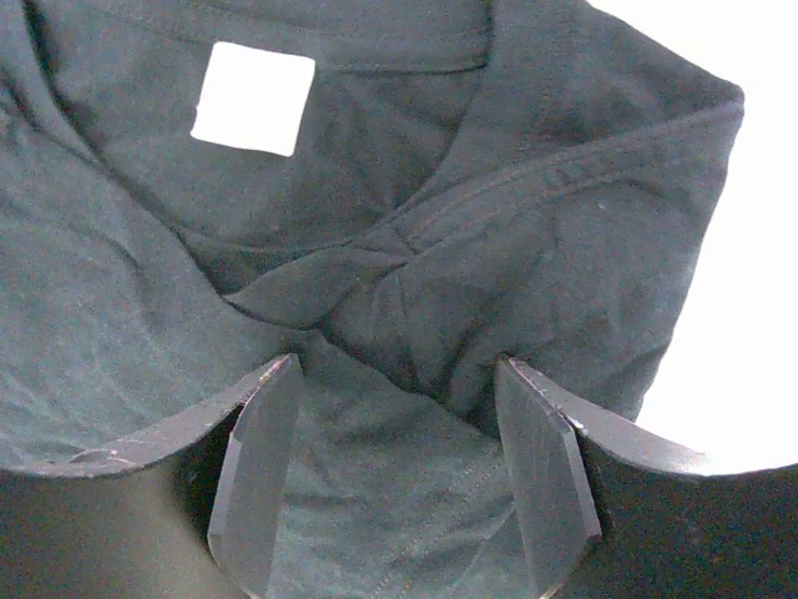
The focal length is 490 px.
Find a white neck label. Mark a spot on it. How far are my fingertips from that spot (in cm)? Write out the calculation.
Where the fingertips would meet: pixel (394, 366), depth ≈ 14.9 cm
White neck label: pixel (252, 80), depth ≈ 14.3 cm
Ahead = object depth - fingertip depth = 14.3 - 14.9 = -0.6 cm
Right of the fingertips ≈ -4.2 cm
Down from the fingertips ≈ -8.4 cm
Distance = √(ahead² + right² + down²) = √((-0.6)² + (-4.2)² + (-8.4)²) = 9.4 cm
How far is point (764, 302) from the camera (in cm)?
13.9
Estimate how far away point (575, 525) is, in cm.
7.9
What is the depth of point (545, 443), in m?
0.096
